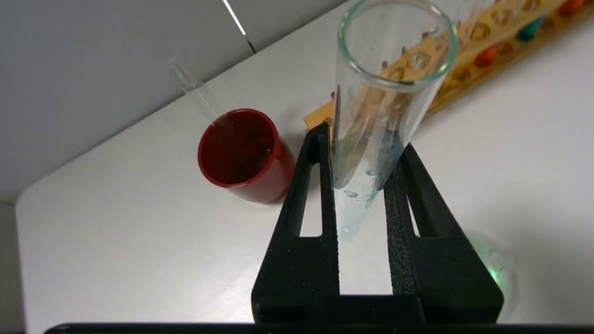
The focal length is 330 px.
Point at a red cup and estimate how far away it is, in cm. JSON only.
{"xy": [245, 158], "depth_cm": 38.7}
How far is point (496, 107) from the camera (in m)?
0.378
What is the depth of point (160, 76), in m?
0.432
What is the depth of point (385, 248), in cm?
34.2
